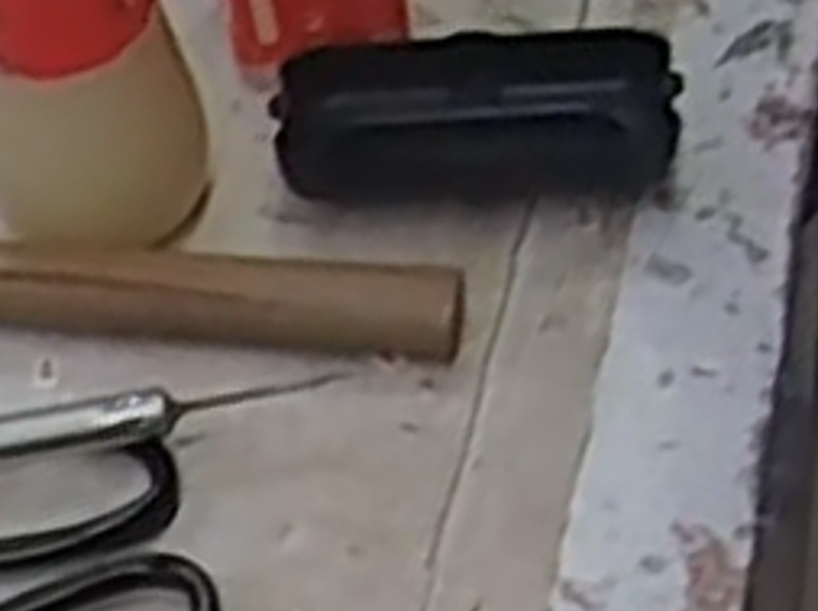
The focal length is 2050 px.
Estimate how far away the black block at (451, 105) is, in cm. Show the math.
Opposite edges: (275, 126), (679, 115)
Actual span: about 11.6 cm
Span in pixels = sqrt((679 - 275)^2 + (126 - 115)^2) = 404 px
Depth = focal length * actual span / span in pixels = 2050 * 11.6 / 404 = 58.9 cm
